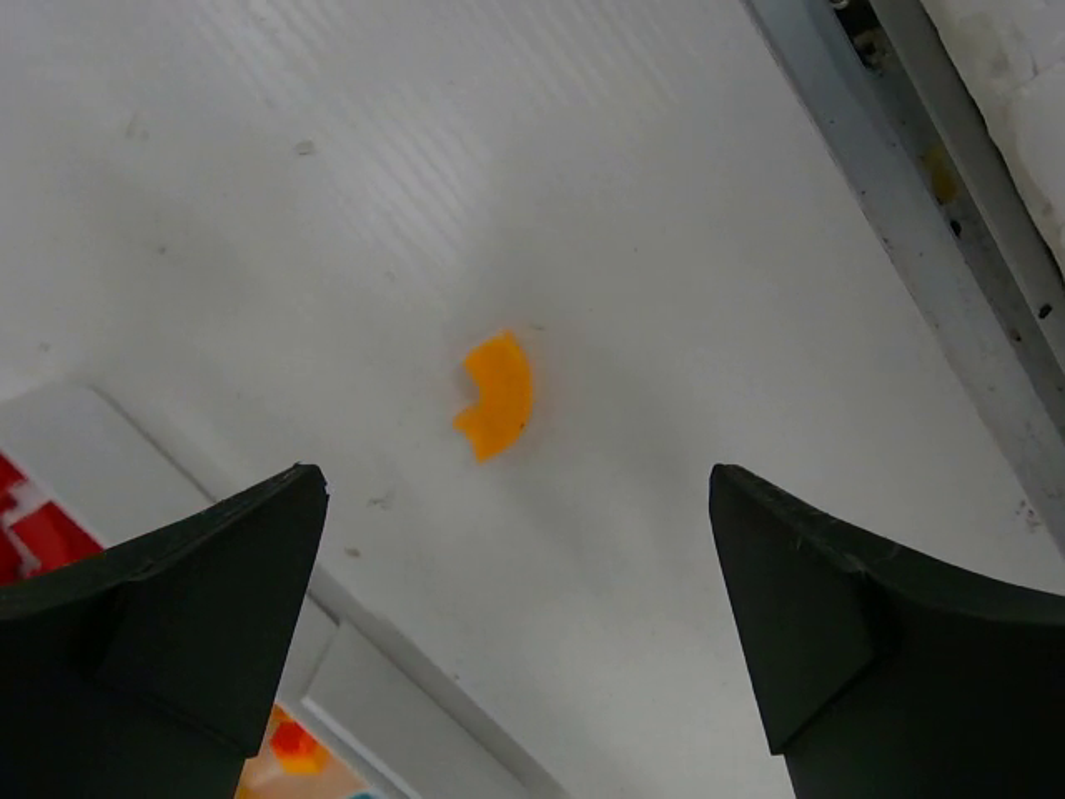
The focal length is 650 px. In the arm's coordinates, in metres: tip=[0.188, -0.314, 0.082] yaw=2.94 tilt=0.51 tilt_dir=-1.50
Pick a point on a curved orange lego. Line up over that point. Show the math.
Curved orange lego: at (496, 365)
Going straight down, the gripper lands at: (547, 383)
Offset right in the picture ≈ -0.016 m
Offset up in the picture ≈ 0.007 m
Picture right, in the arm's axes = (cos(yaw), sin(yaw)) = (cos(2.94), sin(2.94)) = (-0.980, 0.200)
Picture up, in the arm's axes = (-sin(yaw), cos(yaw)) = (-0.200, -0.980)
Move = offset right · picture right + offset up · picture up = -0.016 · (-0.980, 0.200) + 0.007 · (-0.200, -0.980) = (0.014, -0.010) m
New position = tip + move = (0.188, -0.314) + (0.014, -0.010) = (0.202, -0.324) m
Distance to move = √(0.014² + (-0.010)²) = 0.017 m
Lined up to begin with (within 0.02 m)? 0.017 < 0.02, so yes
